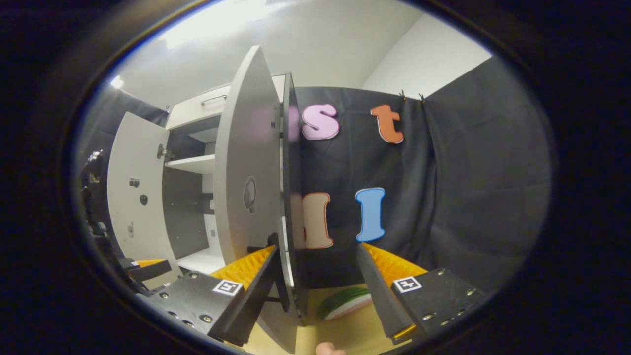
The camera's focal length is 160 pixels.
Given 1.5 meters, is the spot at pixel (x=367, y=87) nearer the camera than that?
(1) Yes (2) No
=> 2
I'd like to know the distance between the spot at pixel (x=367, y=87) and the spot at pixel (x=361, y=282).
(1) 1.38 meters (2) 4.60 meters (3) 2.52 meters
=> 3
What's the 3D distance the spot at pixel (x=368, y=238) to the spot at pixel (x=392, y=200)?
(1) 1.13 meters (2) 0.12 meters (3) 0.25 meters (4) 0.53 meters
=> 3
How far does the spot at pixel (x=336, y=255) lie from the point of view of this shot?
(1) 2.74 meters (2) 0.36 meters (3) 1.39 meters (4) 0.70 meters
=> 4
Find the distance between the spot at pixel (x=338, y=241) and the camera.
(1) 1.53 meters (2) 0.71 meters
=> 2
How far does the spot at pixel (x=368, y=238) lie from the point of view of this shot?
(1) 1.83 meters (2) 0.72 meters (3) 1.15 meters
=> 2
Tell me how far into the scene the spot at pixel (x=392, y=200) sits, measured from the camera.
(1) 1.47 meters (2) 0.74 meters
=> 2
